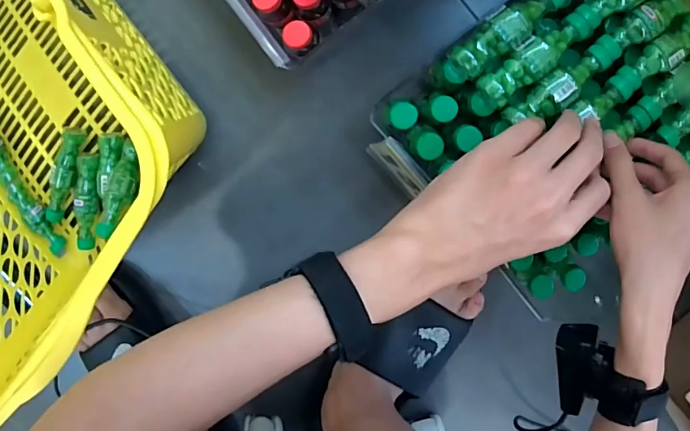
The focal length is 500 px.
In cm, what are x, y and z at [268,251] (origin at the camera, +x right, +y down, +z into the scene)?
(-7.9, 3.5, 51.4)

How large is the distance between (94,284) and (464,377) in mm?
443

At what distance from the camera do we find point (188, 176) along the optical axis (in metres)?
0.507

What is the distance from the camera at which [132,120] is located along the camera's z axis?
9.37 inches

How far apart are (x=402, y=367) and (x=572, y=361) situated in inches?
6.66

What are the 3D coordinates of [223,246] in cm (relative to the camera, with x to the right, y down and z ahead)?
(-12.9, 2.9, 52.0)

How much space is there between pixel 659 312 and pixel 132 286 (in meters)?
0.499

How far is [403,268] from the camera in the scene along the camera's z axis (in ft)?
0.979

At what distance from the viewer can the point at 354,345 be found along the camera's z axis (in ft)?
0.940

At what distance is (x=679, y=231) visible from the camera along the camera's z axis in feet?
0.923

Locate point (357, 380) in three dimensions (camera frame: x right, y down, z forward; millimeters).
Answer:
(9, 147, 433)

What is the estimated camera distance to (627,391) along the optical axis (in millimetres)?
282

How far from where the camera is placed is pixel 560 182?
28.4 centimetres

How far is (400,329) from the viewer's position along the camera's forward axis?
45.4cm

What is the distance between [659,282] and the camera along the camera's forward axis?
0.911ft

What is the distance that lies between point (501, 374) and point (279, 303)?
1.223 feet
